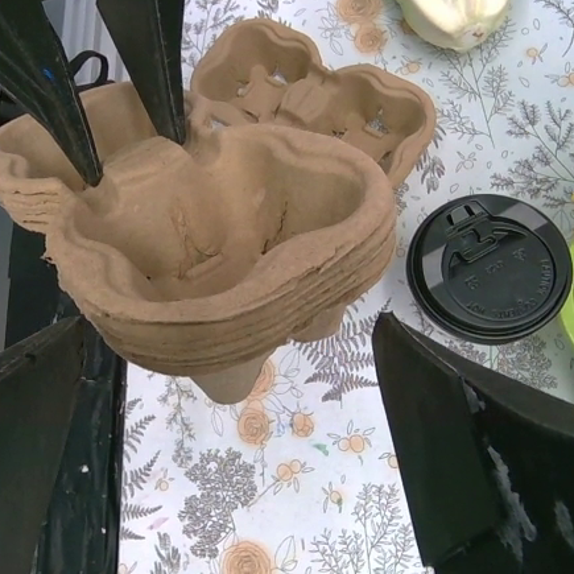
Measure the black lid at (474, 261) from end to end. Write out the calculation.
True span: about 8.8 cm
Edges: (416, 232), (561, 304)
Span in pixels = sqrt((561 - 416)^2 + (304 - 232)^2) = 162 px
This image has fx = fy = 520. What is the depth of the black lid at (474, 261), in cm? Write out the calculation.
Depth = focal length * true span / span in pixels = 520 * 8.8 / 162 = 28.2 cm
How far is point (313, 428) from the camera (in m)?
0.41
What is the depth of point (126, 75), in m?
0.55
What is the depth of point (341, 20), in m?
0.50
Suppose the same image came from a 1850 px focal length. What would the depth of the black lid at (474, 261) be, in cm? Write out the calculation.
Depth = focal length * true span / span in pixels = 1850 * 8.8 / 162 = 100.5 cm
